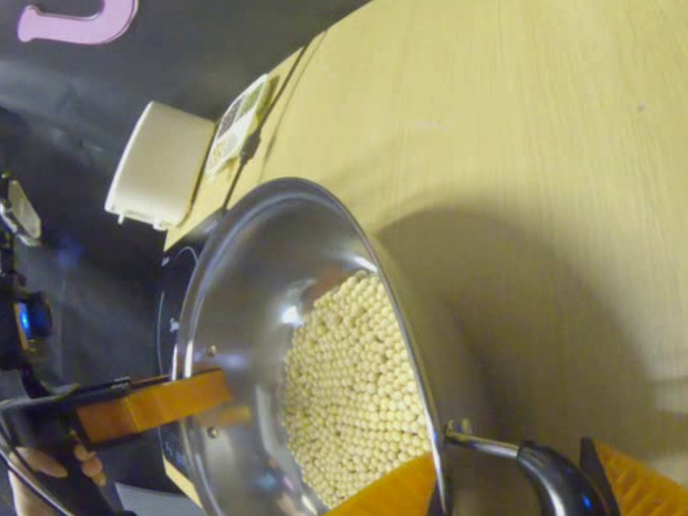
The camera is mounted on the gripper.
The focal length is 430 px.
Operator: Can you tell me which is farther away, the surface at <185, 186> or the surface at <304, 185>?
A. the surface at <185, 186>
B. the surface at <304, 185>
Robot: A.
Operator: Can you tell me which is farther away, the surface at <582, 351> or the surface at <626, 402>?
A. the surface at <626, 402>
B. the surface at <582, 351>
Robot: B.
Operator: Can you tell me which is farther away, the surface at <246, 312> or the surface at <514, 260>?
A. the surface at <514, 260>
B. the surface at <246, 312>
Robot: B.
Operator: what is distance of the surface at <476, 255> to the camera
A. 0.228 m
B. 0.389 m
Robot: A.
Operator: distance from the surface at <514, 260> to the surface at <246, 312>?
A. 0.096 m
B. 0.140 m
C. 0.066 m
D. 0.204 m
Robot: D.
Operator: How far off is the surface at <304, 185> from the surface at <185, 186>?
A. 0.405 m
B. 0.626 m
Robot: B.
